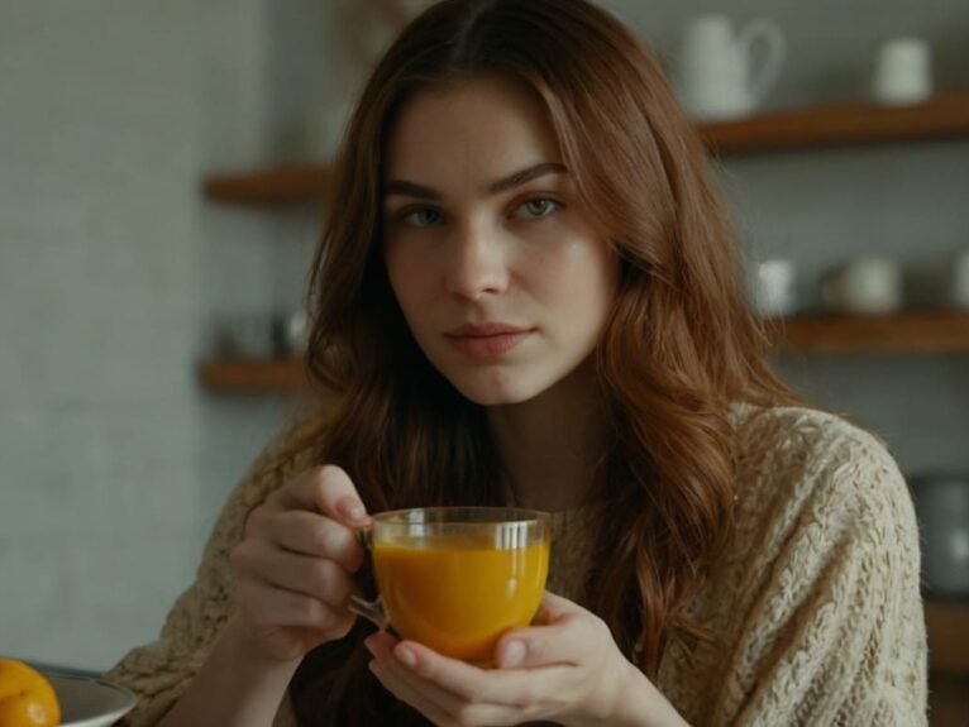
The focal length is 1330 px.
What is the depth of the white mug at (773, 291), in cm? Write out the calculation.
Endpoints: (774, 257), (774, 318)
Actual size ≈ 13.2 cm
Apparent size = 318 − 257 = 61 px
Depth = focal length × actual size ÷ apparent size = 1330 × 13.2 ÷ 61 = 287.8 cm
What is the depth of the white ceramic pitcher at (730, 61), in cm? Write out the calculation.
Endpoints: (675, 68), (782, 67)
Actual size ≈ 23.6 cm
Apparent size = √((782 − 675)² + (68 − 67)²) = 107 px
Depth = focal length × actual size ÷ apparent size = 1330 × 23.6 ÷ 107 = 293.3 cm
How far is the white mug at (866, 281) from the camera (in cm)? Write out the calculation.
Endpoints: (820, 285), (903, 285)
Actual size ≈ 17.6 cm
Apparent size = 903 − 820 = 83 px
Depth = focal length × actual size ÷ apparent size = 1330 × 17.6 ÷ 83 = 282.0 cm
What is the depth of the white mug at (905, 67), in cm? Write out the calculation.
Endpoints: (901, 37), (901, 105)
Actual size ≈ 14.2 cm
Apparent size = 105 − 37 = 68 px
Depth = focal length × actual size ÷ apparent size = 1330 × 14.2 ÷ 68 = 277.7 cm
